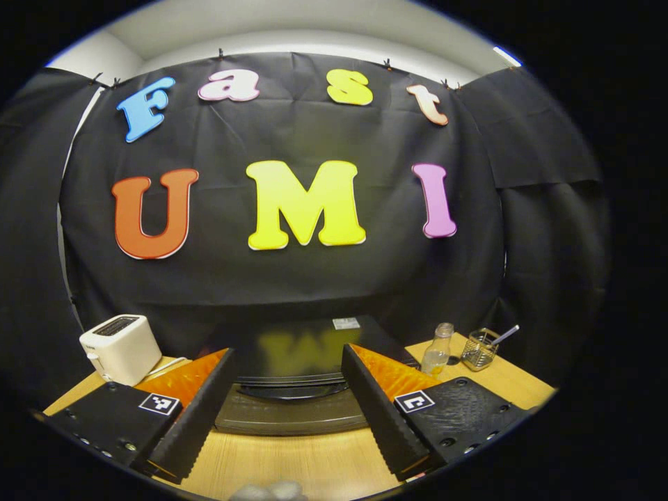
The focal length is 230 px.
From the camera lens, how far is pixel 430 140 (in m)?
0.74

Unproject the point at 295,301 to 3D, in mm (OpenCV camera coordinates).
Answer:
(-105, 163, 599)

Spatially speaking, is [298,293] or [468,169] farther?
[468,169]

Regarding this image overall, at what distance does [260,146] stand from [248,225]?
28.9 centimetres

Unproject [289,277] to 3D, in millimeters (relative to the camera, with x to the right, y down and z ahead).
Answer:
(-121, 87, 603)

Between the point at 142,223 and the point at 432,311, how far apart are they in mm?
1029

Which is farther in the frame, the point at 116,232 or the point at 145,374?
the point at 116,232

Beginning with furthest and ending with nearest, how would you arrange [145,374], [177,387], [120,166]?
1. [120,166]
2. [145,374]
3. [177,387]

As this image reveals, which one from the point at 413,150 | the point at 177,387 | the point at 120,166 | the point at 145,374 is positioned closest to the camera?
the point at 177,387

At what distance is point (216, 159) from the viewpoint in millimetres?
551

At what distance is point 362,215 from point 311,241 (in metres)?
0.19

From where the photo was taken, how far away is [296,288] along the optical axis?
0.60 meters

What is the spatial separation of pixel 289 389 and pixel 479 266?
2.941ft

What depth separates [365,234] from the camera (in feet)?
2.21

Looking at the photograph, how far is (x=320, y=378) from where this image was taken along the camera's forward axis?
230mm

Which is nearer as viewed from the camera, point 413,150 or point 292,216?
point 292,216

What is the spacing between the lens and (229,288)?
21.70 inches

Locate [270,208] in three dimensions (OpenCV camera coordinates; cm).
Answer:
(-17.8, -13.8, 60.3)

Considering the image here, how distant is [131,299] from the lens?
0.45 m

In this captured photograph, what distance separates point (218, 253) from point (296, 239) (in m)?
0.23

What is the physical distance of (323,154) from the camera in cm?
64.4

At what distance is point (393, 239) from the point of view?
687mm

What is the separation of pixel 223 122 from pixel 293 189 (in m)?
0.36
